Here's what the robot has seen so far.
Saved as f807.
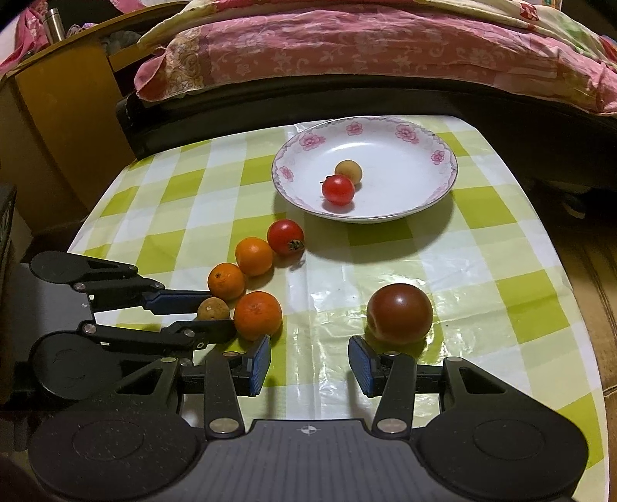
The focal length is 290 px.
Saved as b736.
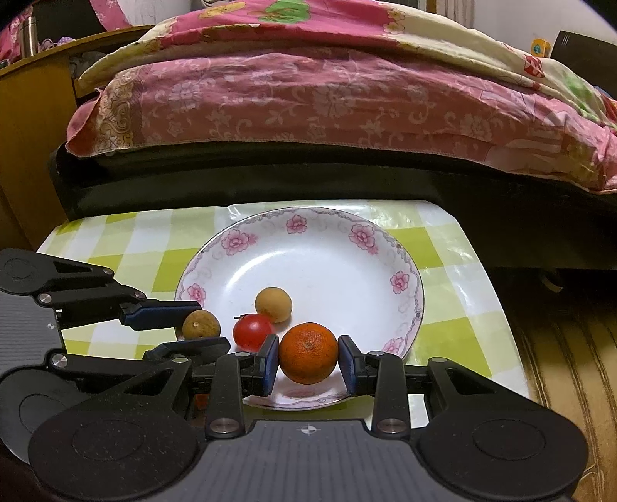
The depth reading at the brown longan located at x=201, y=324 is 160 mm.
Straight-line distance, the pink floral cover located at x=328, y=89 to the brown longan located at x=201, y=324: 241 mm.
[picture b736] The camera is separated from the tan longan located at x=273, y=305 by 196 mm.
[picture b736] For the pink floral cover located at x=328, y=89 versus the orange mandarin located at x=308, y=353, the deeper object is the pink floral cover.
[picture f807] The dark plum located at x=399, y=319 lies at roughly 156 mm from the camera.
